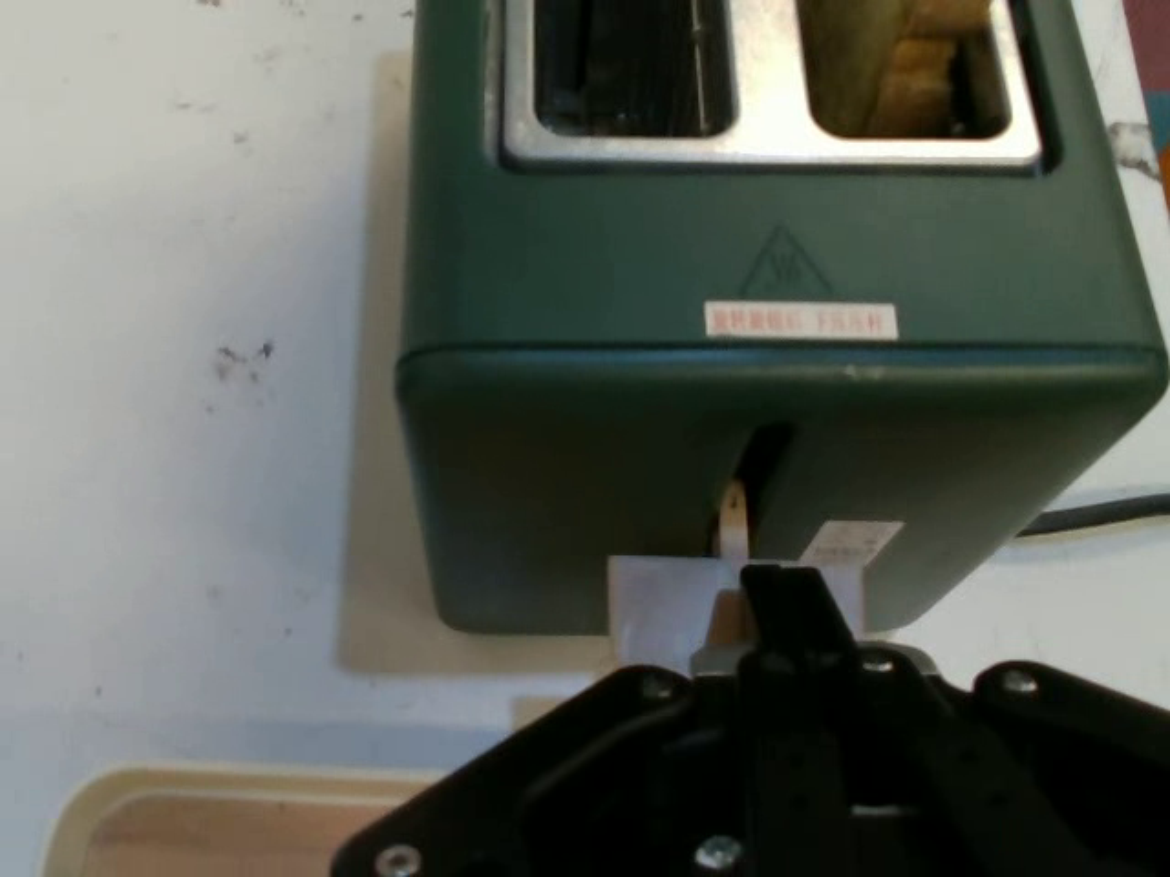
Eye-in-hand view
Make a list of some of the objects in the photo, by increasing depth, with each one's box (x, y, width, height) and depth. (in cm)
green toaster: [397, 0, 769, 634], 17.5 cm
wooden tray: [42, 767, 395, 110], 28.2 cm

